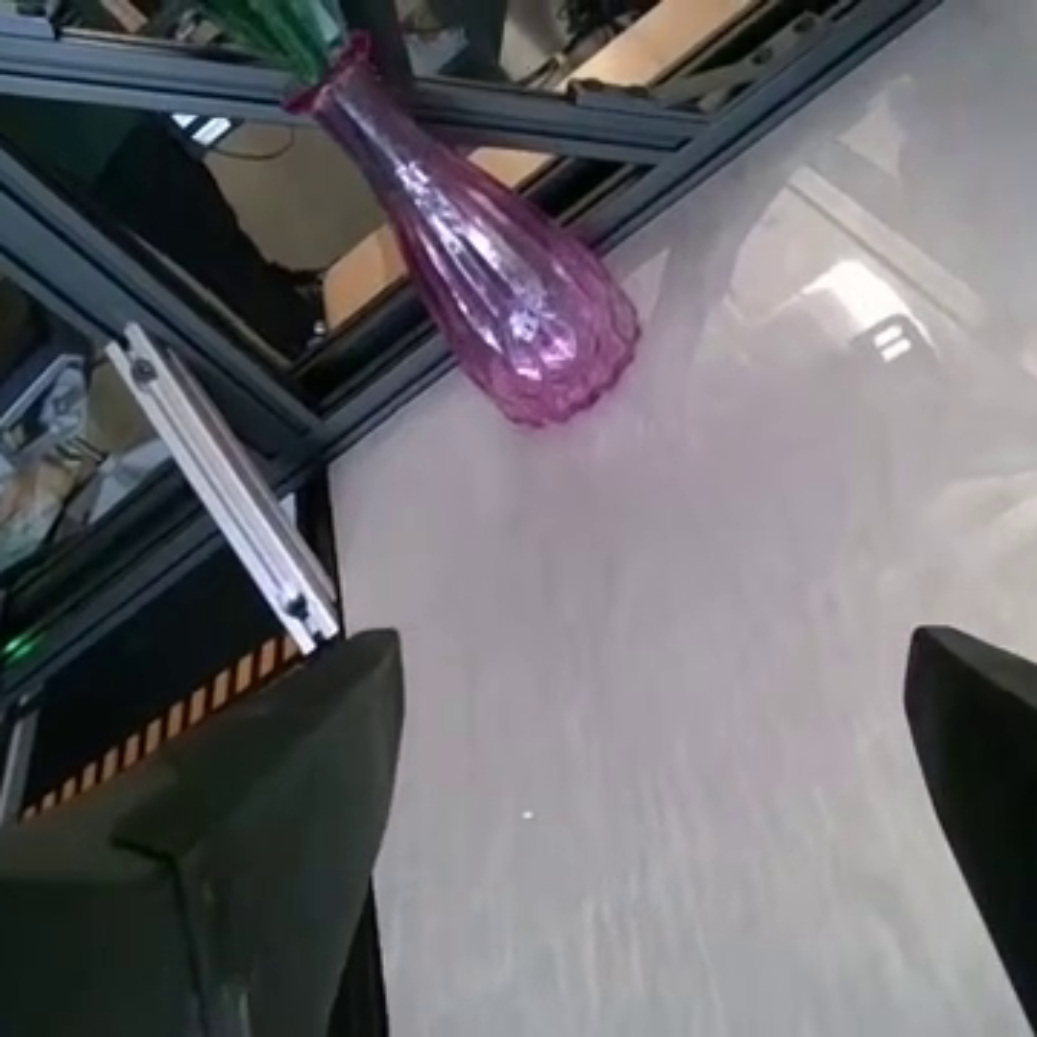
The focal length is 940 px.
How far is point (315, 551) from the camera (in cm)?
41.5
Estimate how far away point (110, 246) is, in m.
0.36
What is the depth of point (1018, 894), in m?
0.09
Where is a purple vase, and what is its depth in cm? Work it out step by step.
Location: (528, 303)
Edges: (309, 93), (606, 390)
Size in the image = sqrt((606 - 309)**2 + (390 - 93)**2) = 420 px
Physical size ~ 15.1 cm
Depth = focal length * physical size / size in the image = 940 * 15.1 / 420 = 33.8 cm
